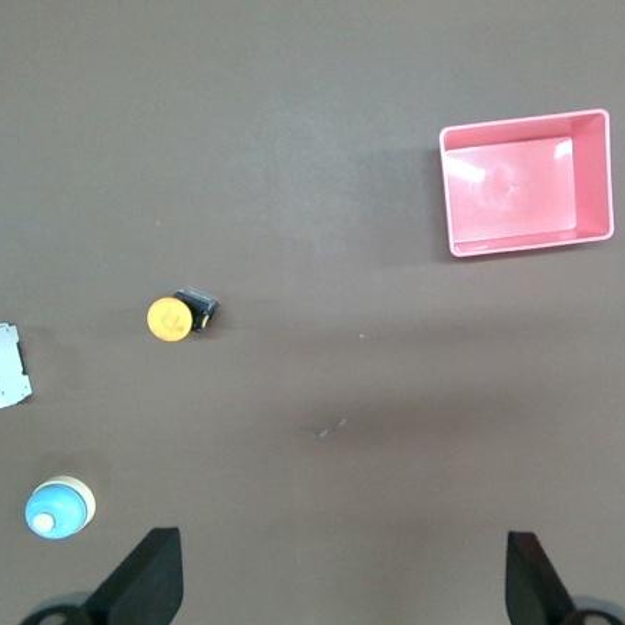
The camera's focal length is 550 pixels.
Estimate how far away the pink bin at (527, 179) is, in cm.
50.0
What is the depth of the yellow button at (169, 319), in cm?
47.5
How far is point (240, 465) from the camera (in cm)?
59.5
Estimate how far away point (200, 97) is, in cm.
52.1
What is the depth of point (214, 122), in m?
0.526
